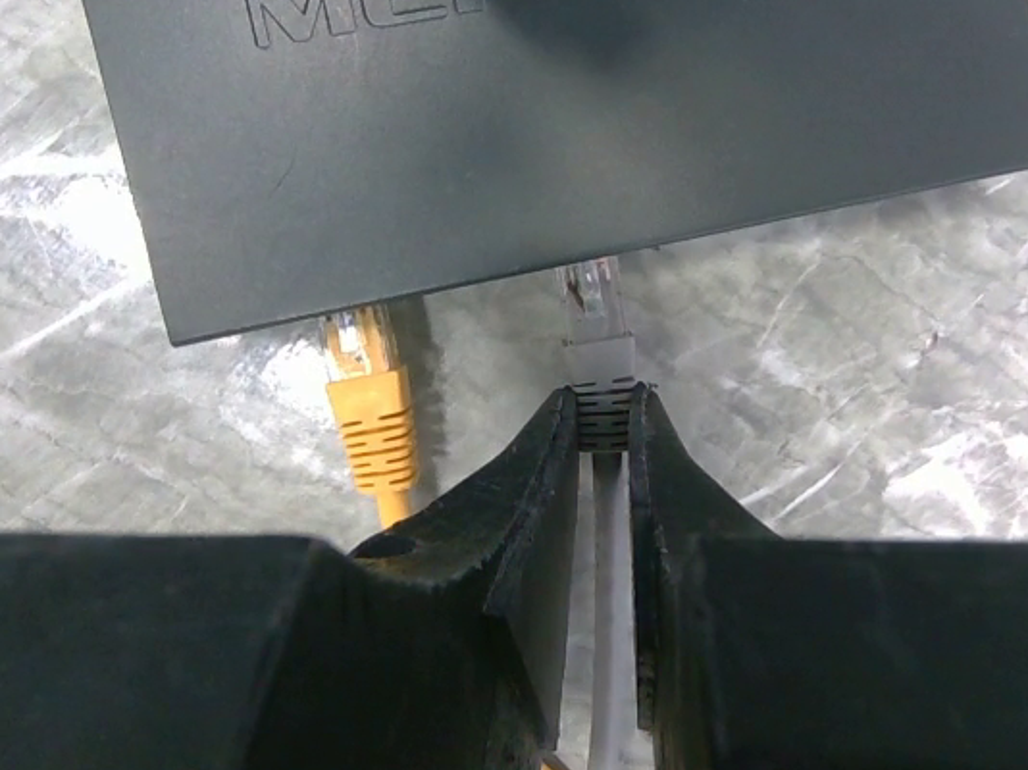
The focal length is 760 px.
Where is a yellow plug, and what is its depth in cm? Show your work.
Pixel: (370, 389)
Opposite edges: (340, 427), (411, 405)
Apparent span = √((411 − 340)² + (427 − 405)²) = 74 px
Actual span ≈ 1.3 cm
Depth = focal length × actual span ÷ apparent span = 760 × 1.3 ÷ 74 = 13.4 cm
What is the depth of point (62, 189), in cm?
14.2
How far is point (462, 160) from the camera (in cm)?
12.7
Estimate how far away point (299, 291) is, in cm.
12.5
